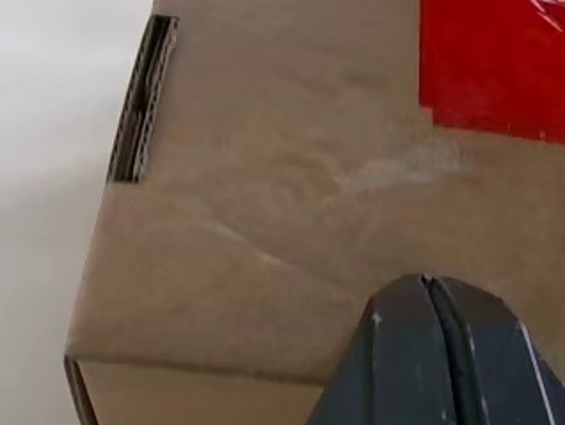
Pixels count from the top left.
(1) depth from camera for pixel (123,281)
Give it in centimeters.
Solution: It's about 9.7 cm away.
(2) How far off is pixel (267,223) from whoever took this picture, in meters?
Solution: It's 0.105 m away.
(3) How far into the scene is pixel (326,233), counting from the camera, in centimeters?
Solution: The depth is 10.5 cm.
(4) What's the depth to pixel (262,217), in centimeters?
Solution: That's 10.5 cm.
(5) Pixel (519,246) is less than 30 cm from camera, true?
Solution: Yes
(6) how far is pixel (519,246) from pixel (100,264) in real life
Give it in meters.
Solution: I'd say 0.063 m.
